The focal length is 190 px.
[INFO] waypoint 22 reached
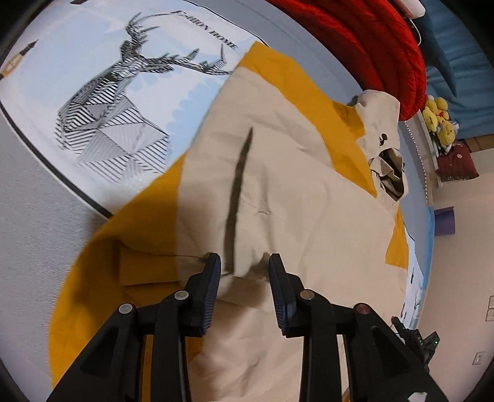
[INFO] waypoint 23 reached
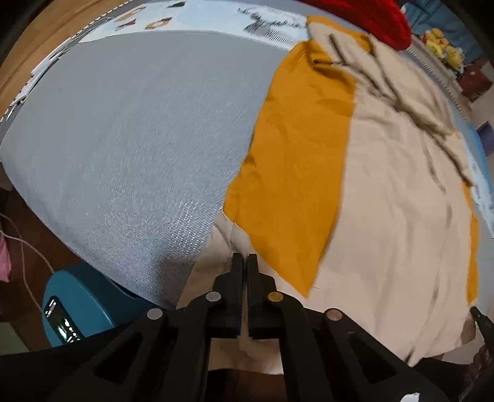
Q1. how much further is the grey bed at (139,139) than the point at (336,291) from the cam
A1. About 2.3 centimeters.

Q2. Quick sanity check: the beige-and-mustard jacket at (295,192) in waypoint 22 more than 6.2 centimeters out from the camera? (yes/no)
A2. Yes.

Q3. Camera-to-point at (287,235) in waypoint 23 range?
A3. About 14.2 centimeters.

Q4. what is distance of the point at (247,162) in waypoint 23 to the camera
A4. About 15.4 centimeters.

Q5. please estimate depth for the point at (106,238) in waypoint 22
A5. About 8.7 centimeters.

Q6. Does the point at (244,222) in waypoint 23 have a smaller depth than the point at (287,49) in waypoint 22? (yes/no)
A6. Yes.

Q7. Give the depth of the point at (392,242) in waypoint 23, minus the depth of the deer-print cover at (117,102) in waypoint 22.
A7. 3.3 centimeters.

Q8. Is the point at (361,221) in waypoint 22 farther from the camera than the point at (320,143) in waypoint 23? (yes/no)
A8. Yes.

